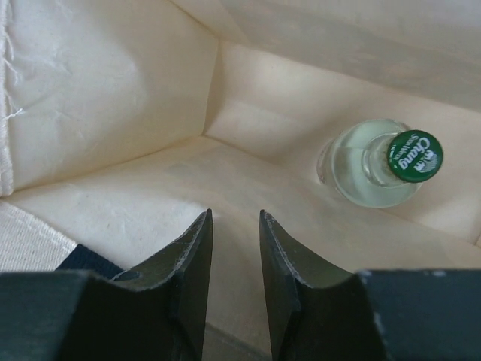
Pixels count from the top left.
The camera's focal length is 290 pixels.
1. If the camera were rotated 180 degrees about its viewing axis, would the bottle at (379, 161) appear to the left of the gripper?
yes
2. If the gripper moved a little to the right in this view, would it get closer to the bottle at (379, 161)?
yes
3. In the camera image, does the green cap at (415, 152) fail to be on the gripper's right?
no
